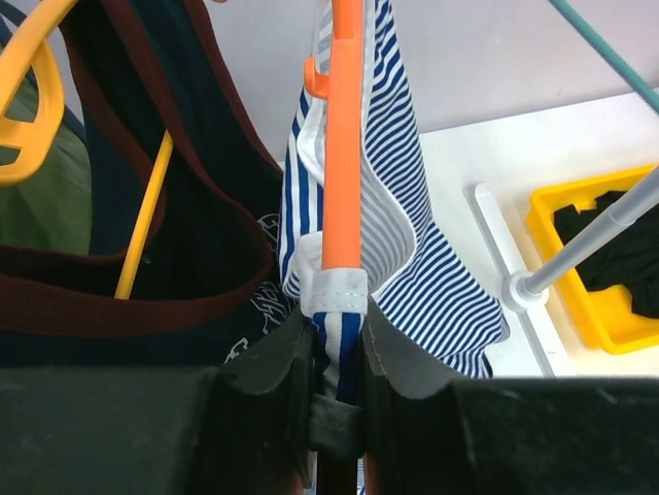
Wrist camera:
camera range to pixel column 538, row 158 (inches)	27.3
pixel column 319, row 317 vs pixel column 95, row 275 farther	pixel column 95, row 275
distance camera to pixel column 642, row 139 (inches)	27.9
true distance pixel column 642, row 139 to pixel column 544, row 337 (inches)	17.3
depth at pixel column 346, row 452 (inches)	3.7
